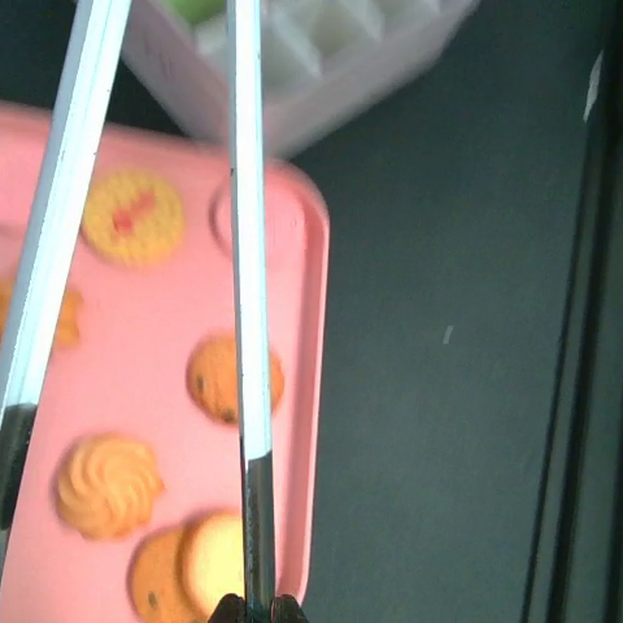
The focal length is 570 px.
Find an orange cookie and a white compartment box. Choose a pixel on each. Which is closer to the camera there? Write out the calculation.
Orange cookie: pixel (108, 479), depth ≈ 22.0 cm
White compartment box: pixel (349, 48), depth ≈ 26.1 cm
Comparison: 22.0 < 26.1
Closer to the camera: orange cookie
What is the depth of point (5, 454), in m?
0.087
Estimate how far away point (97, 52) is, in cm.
9.0
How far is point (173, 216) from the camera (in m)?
0.262
